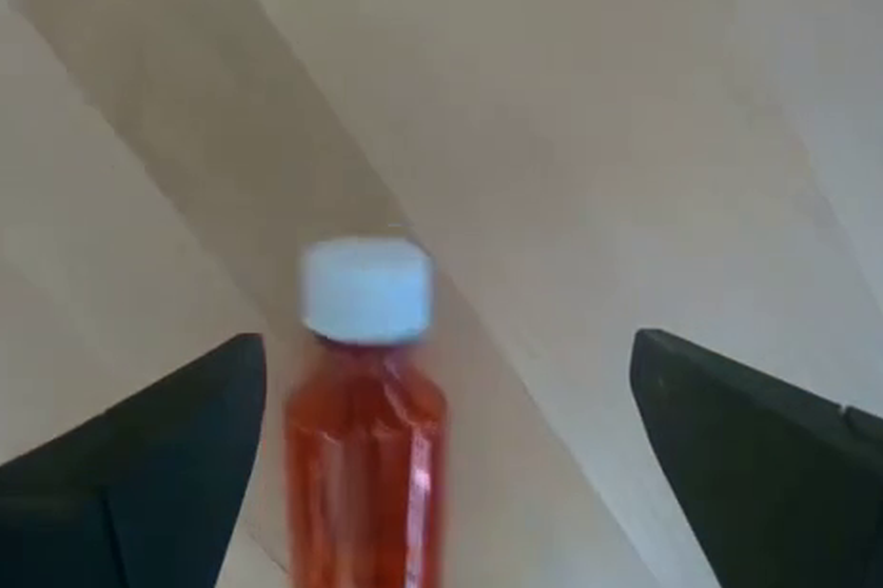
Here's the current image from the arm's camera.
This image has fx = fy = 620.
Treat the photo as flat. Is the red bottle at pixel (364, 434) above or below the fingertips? In the photo, the red bottle at pixel (364, 434) is below the fingertips.
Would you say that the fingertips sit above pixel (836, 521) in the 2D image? Yes.
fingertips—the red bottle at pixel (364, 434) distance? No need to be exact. I'd put it at 4 centimeters.
